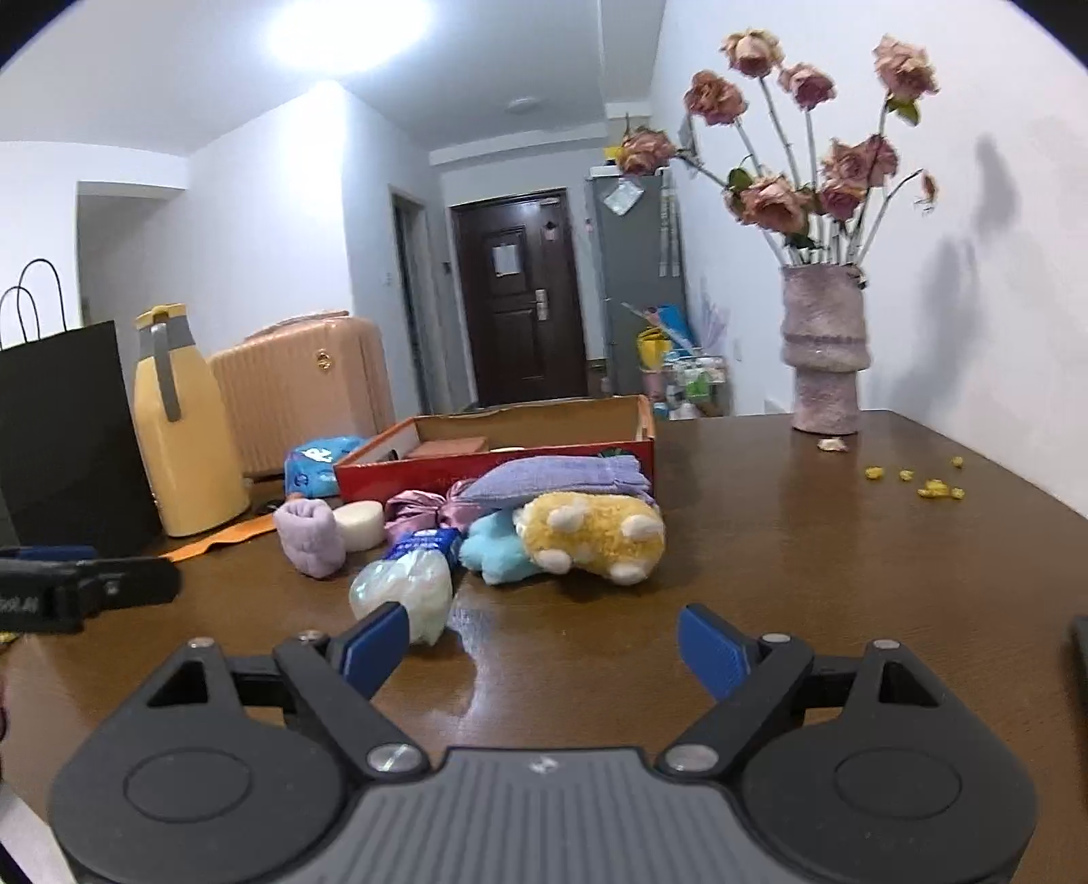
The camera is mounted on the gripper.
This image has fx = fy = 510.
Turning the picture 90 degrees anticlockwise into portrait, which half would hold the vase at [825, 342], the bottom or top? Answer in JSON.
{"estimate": "top"}
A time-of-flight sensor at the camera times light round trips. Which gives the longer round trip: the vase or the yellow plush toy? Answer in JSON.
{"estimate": "the vase"}
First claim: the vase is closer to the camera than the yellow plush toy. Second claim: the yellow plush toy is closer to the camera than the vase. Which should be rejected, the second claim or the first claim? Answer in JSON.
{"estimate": "the first claim"}
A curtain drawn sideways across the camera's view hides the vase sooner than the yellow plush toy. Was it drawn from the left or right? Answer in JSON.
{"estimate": "right"}
